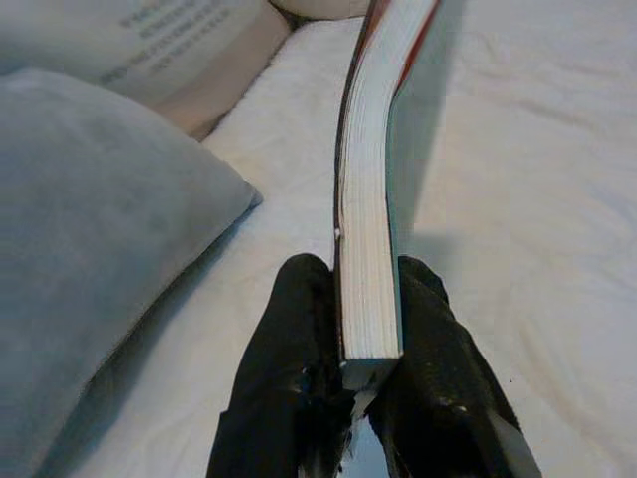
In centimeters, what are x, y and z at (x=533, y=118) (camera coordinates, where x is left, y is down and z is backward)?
(-24.1, -12.9, -44.1)

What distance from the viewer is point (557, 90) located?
473 mm

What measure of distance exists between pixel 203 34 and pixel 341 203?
63.9 cm

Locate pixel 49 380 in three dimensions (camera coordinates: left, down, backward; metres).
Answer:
(0.147, 0.081, -0.223)

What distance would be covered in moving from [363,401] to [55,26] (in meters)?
0.518

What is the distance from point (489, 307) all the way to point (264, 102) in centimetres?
47.3

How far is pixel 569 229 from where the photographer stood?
0.315 meters

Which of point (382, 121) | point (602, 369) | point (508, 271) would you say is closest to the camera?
point (382, 121)

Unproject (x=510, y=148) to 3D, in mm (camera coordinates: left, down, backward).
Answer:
(-199, -88, -410)

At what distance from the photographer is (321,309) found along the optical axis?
7.1 centimetres

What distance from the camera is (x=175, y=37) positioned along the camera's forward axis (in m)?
0.561

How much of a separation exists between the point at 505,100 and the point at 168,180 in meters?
0.399

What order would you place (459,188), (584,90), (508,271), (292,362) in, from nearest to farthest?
(292,362) → (508,271) → (459,188) → (584,90)

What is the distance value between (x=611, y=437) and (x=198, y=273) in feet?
1.022

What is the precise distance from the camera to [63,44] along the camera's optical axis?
1.404 ft

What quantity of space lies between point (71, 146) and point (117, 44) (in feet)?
0.902

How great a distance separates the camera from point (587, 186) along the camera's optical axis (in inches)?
13.62

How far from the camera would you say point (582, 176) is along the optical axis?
0.356 metres

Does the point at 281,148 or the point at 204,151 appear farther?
the point at 281,148

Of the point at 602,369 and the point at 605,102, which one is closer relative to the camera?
the point at 602,369

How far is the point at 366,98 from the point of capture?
0.083m

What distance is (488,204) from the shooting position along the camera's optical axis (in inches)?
13.98

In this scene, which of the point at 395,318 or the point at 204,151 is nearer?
the point at 395,318
